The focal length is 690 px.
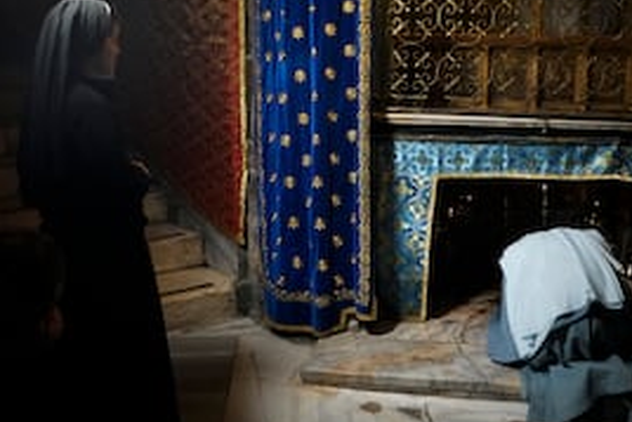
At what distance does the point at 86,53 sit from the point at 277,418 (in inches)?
87.9

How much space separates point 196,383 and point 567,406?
216 cm

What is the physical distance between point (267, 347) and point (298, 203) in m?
1.00

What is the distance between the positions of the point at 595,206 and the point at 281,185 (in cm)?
278

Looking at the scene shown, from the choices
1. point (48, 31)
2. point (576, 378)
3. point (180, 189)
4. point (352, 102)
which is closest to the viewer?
point (48, 31)

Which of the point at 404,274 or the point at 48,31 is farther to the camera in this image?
the point at 404,274

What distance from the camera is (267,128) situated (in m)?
4.80

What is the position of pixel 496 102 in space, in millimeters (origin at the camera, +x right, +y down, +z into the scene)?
(1354, -818, 5062)

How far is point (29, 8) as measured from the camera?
6937 mm

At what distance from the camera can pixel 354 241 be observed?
4813 millimetres

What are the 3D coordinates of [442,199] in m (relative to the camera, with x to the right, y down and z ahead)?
(1.08, -0.11, 5.85)

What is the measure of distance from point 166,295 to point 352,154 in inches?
67.9

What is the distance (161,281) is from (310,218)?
1.28 m

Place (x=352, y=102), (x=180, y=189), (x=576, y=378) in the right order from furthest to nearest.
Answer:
1. (x=180, y=189)
2. (x=352, y=102)
3. (x=576, y=378)

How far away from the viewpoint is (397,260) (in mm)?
5004

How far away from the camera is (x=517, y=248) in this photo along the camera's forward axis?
4.41 meters

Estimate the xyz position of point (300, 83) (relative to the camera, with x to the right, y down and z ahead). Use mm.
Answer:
(-99, -867, 4630)

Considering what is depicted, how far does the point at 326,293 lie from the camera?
16.1 ft

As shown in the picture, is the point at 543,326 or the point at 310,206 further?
the point at 310,206

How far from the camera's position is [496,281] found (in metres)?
5.89

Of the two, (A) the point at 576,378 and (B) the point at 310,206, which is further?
(B) the point at 310,206

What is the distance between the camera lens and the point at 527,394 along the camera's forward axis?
4.07m

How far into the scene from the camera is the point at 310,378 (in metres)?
4.41
